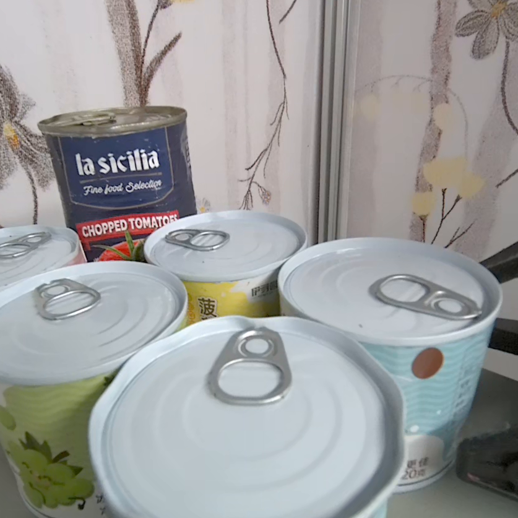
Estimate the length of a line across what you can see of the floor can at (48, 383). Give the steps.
Physical size ≈ 7.9 cm
Edge pixels: (13, 471), (98, 263)
Size in pixels = sqrt((98 - 13)^2 + (471 - 263)^2) = 225 px
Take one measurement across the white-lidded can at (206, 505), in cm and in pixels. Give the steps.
Physical size ≈ 5.2 cm
Edge pixels: (108, 507), (386, 504)
Size in pixels = sqrt((386 - 108)^2 + (507 - 504)^2) = 278 px
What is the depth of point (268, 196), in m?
0.672
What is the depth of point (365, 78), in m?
0.653
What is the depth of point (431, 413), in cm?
12.9
